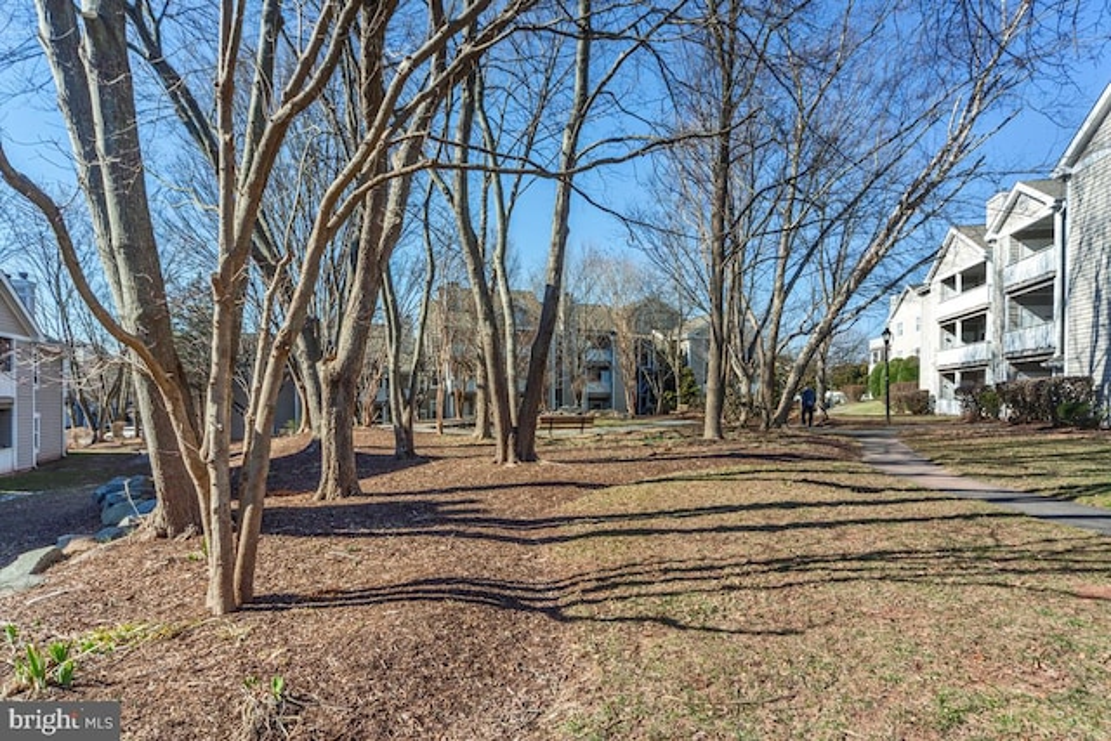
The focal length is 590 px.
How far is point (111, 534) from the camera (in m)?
6.029
